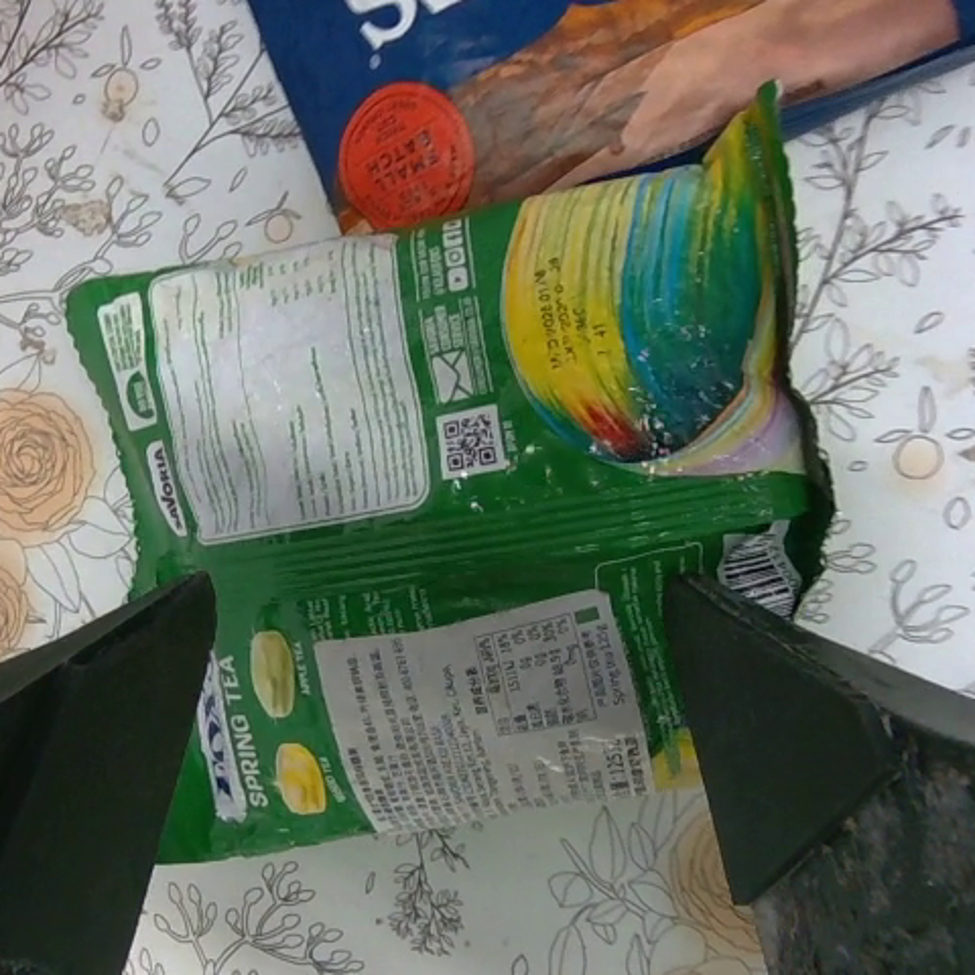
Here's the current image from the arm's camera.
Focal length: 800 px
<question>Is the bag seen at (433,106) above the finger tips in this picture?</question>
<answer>Yes.</answer>
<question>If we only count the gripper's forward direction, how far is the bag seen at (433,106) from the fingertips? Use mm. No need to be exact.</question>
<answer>Around 79 mm forward.</answer>
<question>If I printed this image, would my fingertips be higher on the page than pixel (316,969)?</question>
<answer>Yes.</answer>
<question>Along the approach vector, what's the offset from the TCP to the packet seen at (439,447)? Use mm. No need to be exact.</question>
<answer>That'd be 17 mm.</answer>
